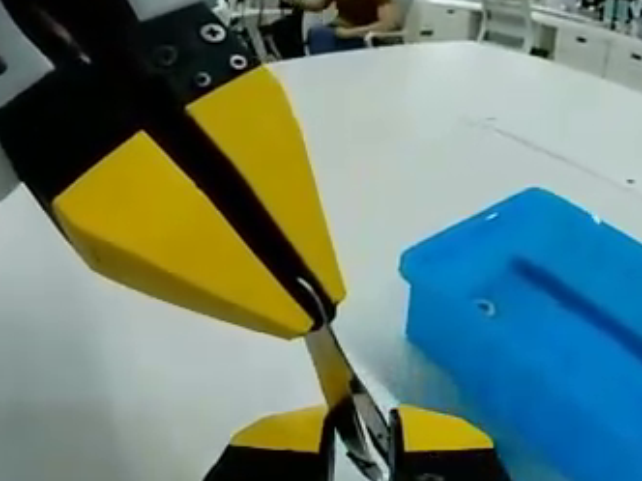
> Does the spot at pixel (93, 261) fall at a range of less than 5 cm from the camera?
nope
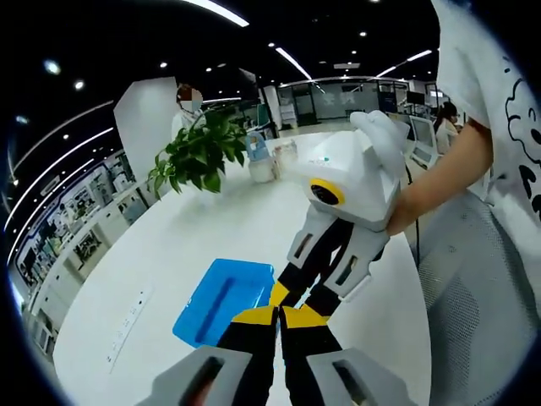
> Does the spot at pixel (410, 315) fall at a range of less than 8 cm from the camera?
nope
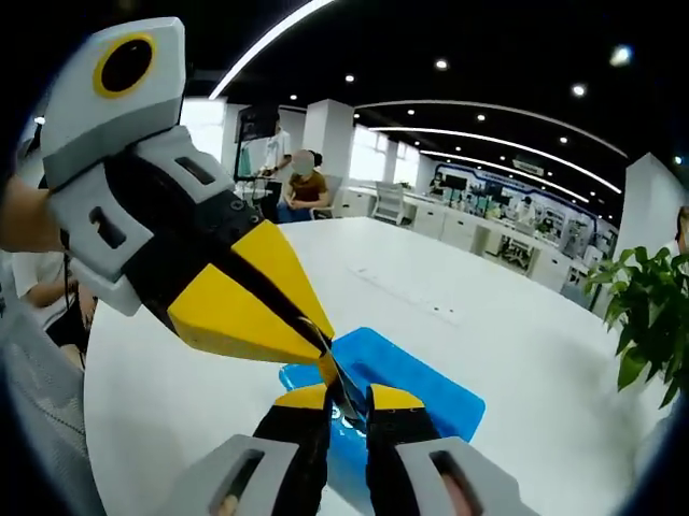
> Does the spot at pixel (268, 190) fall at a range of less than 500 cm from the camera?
yep
